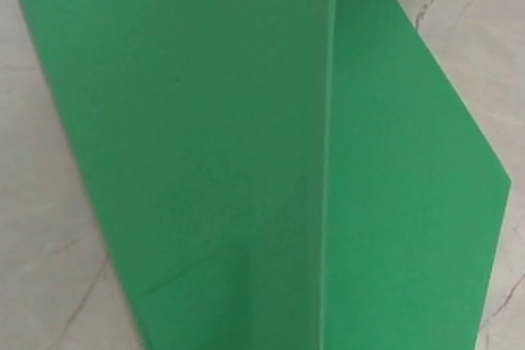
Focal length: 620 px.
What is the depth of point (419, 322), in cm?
13.1
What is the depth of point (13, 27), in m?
0.15
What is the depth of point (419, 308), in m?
0.13
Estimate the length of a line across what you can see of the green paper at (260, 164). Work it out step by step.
True span ≈ 9.3 cm
Endpoints: (101, 223), (455, 94)
Apparent span = √((455 - 101)² + (223 - 94)²) = 377 px
